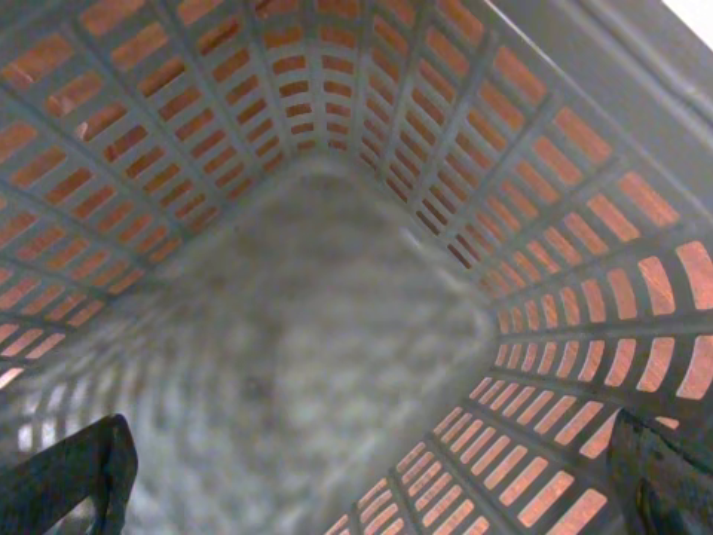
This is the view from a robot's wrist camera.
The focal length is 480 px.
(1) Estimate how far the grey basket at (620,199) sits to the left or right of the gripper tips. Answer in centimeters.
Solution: 9.9 centimeters right
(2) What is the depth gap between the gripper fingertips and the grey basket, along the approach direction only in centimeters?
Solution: ~11.5 centimeters
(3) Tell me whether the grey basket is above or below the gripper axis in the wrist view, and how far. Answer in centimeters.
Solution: 1.2 centimeters up
